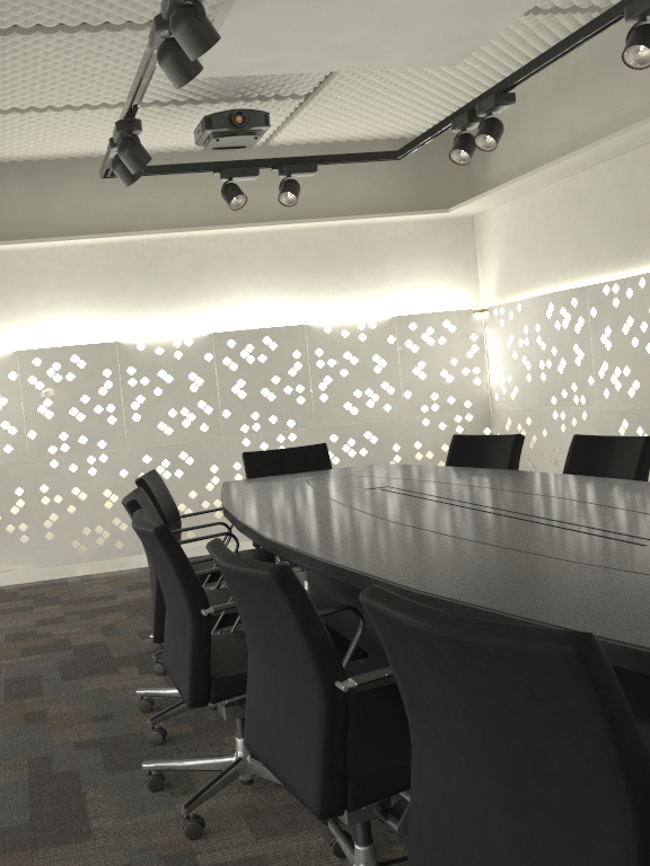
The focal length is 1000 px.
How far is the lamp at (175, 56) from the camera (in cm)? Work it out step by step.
Edge pixels: (155, 18), (200, 72)
True span: about 19.1 cm
Span in pixels = sqrt((200 - 155)^2 + (72 - 18)^2) = 70 px
Depth = focal length * true span / span in pixels = 1000 * 19.1 / 70 = 272.9 cm
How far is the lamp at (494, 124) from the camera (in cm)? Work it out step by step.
Edge pixels: (508, 91), (483, 151)
True span: about 25.2 cm
Span in pixels = sqrt((508 - 483)^2 + (151 - 91)^2) = 65 px
Depth = focal length * true span / span in pixels = 1000 * 25.2 / 65 = 387.7 cm
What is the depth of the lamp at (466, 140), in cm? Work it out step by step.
Edge pixels: (468, 110), (460, 165)
True span: about 22.5 cm
Span in pixels = sqrt((468 - 460)^2 + (165 - 110)^2) = 56 px
Depth = focal length * true span / span in pixels = 1000 * 22.5 / 56 = 401.8 cm
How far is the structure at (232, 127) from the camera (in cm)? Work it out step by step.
Edge pixels: (194, 131), (269, 127)
True span: about 37.3 cm
Span in pixels = sqrt((269 - 194)^2 + (131 - 127)^2) = 75 px
Depth = focal length * true span / span in pixels = 1000 * 37.3 / 75 = 497.3 cm
